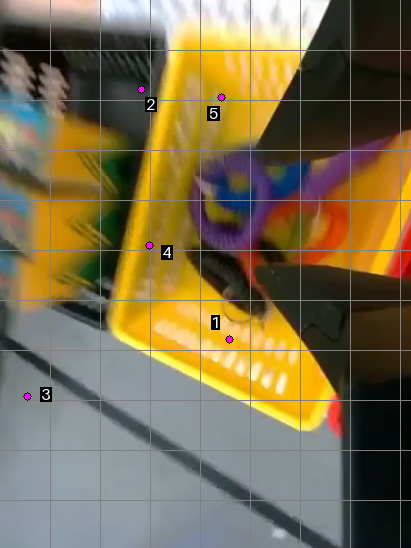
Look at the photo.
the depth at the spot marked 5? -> About 7in
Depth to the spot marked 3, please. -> About 70in
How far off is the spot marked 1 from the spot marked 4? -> About 3in
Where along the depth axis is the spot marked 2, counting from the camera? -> About 9in
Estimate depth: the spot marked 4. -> About 7in
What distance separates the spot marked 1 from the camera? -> About 8in
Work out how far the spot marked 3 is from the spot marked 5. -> About 75in
